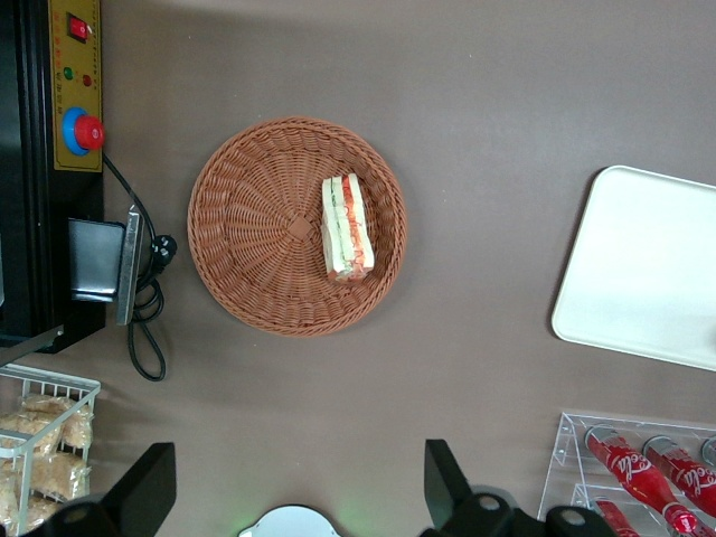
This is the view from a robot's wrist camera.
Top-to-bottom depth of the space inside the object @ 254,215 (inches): 1.7 inches
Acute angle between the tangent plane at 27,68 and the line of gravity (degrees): 29°
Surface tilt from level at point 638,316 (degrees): 0°
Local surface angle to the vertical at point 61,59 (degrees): 3°
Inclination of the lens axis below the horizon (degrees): 80°
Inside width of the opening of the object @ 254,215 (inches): 10.8 inches
